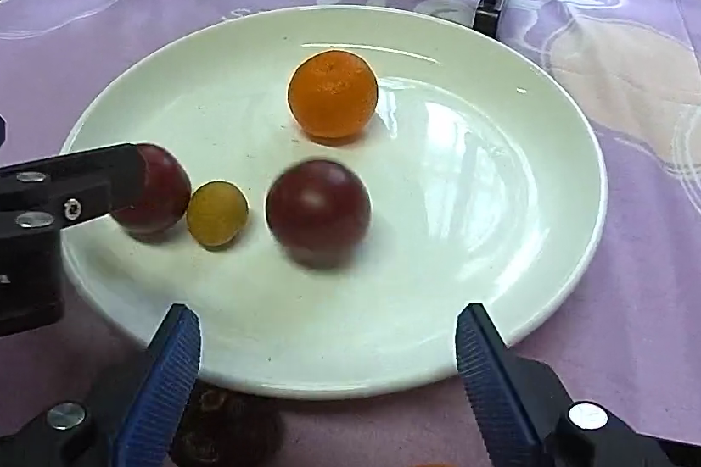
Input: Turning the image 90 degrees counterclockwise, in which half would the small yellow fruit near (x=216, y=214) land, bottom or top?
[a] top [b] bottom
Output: b
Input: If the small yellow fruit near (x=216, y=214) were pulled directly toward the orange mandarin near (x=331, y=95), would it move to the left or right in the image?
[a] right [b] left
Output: a
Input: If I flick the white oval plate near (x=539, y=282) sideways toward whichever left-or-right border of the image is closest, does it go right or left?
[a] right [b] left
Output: a
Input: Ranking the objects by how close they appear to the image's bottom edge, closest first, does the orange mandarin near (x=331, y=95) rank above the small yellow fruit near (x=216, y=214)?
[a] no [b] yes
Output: a
